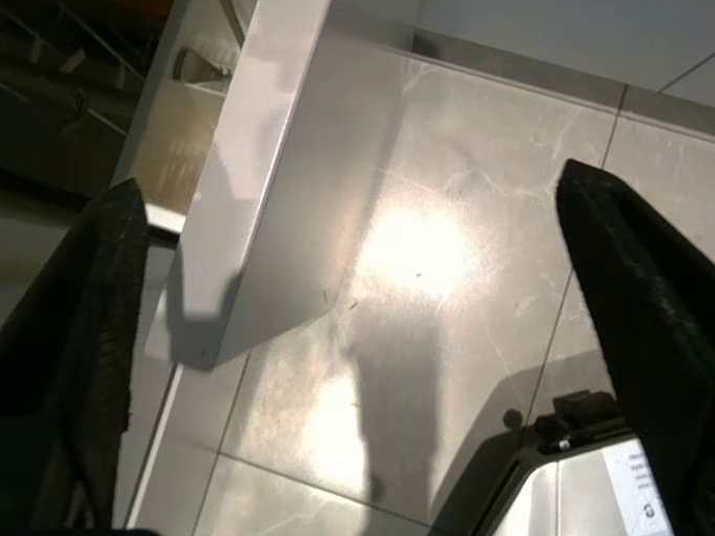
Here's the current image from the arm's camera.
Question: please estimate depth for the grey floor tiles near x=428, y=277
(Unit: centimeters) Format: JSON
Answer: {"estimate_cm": 94.6}

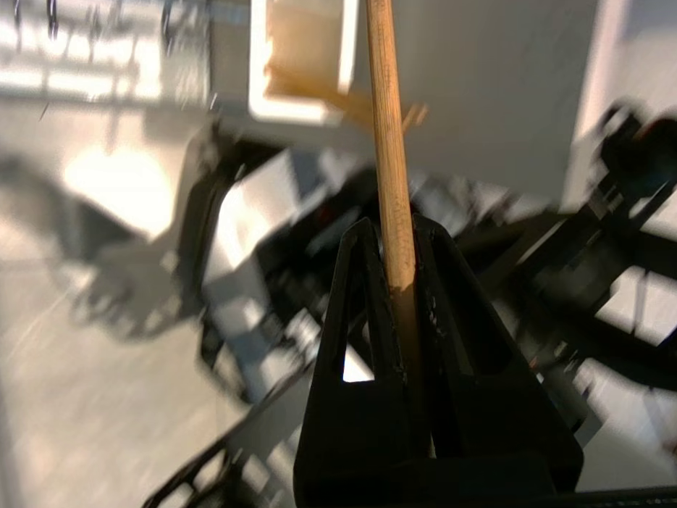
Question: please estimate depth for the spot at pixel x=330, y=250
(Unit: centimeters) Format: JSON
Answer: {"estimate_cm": 76.4}

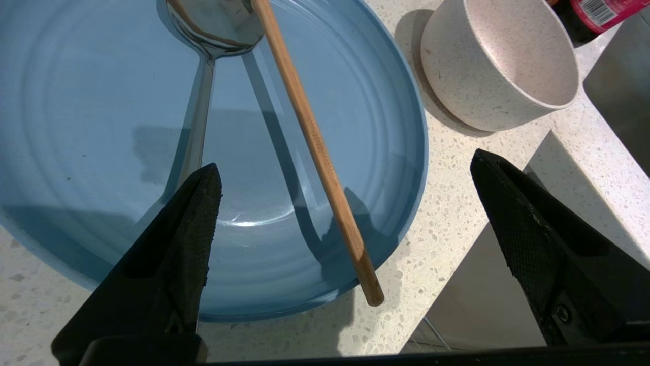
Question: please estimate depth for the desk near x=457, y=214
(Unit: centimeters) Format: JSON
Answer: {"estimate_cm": 21.8}

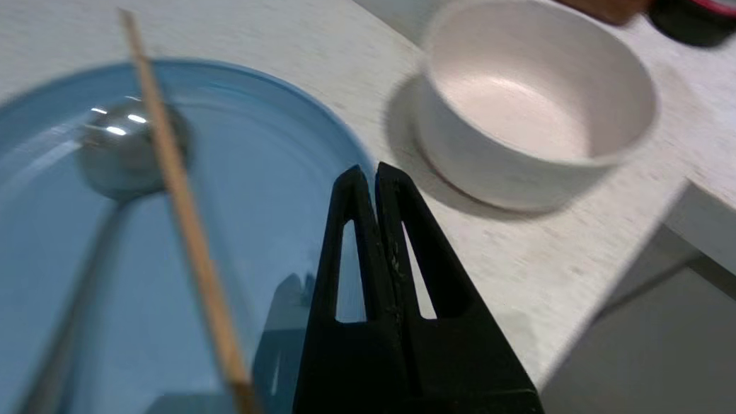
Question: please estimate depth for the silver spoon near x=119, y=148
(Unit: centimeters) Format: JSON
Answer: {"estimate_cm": 20.5}

